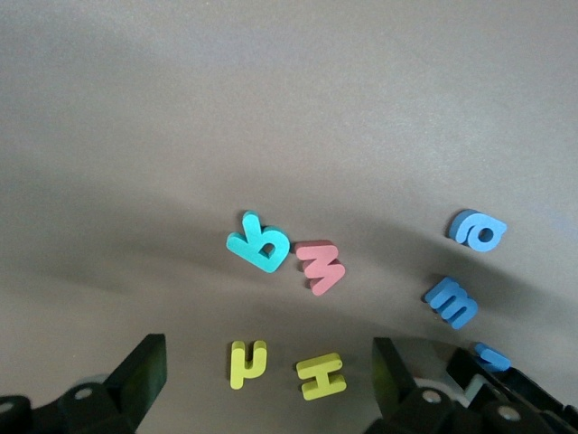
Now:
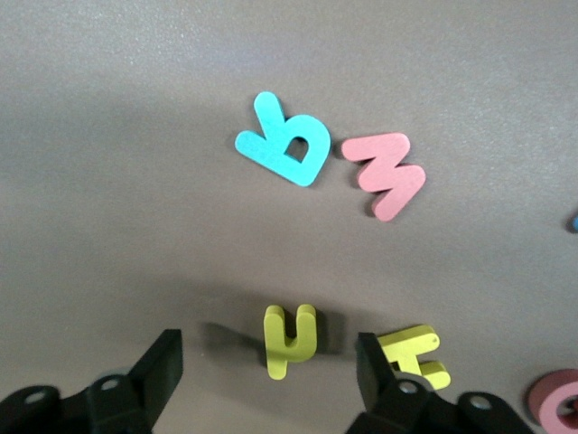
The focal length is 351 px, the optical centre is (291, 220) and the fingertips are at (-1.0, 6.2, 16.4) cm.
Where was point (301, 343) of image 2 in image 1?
[255, 365]
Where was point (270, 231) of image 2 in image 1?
[243, 296]
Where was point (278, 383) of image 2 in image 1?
[235, 392]
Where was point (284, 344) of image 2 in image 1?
[244, 365]
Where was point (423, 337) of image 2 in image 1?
[333, 362]
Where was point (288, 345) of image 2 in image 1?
[246, 367]
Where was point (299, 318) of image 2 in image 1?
[255, 349]
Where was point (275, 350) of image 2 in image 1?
[236, 369]
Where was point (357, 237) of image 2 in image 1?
[299, 303]
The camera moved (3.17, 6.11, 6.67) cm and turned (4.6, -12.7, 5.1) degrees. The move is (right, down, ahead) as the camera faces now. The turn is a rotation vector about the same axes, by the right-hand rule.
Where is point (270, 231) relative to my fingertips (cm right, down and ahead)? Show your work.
Same point in image 1: (243, 296)
Lens distortion: small
With the camera's turn undone = (243, 296) rotated by (-4.6, 12.7, -5.1) degrees = (329, 326)
Disparity in y = 326 - 231 = 95 px
Pixels from centre = 326 - 220 = 106 px
Depth = (focal length * move down - pixels from centre * move ahead) / disparity = (351 * 6.11 - 106 * 6.67) / 95 = (2144.61 - 707.02) / 95 = 1437.59 / 95 = 15.1 cm
Right of the camera = (x - centre x) * depth / focal length = (270 - 291) * 15.1 / 351 = -0.9 cm
Down from the camera = (y - centre y) * depth / focal length = (231 - 220) * 15.1 / 351 = 0.5 cm
Offset = (right, down, depth) - fingertips = (-0.9, 0.5, 15.1) - (-1.0, 6.2, 16.4) = (0.1, -5.7, -1.3) cm
Is that point where the fingertips would close? no
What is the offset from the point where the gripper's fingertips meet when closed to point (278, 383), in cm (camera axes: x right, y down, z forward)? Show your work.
Same point in image 1: (235, 392)
Lens distortion: small
With the camera's turn undone = (235, 392) rotated by (-4.6, 12.7, -5.1) degrees = (330, 428)
Disparity in x = 330 - 278 = 52 px
Pixels from centre = 330 - 291 = 39 px
Depth = (focal length * move right - pixels from centre * move ahead) / disparity = (351 * 3.17 - 39 * 6.67) / 52 = (1112.67 - 260.13) / 52 = 852.54 / 52 = 16.4 cm
Right of the camera = (x - centre x) * depth / focal length = (278 - 291) * 16.4 / 351 = -0.6 cm
Down from the camera = (y - centre y) * depth / focal length = (383 - 220) * 16.4 / 351 = 7.6 cm
Offset = (right, down, depth) - fingertips = (-0.6, 7.6, 16.4) - (-1.0, 6.2, 16.4) = (0.4, 1.4, 0.0) cm
Is that point where the fingertips would close? maybe
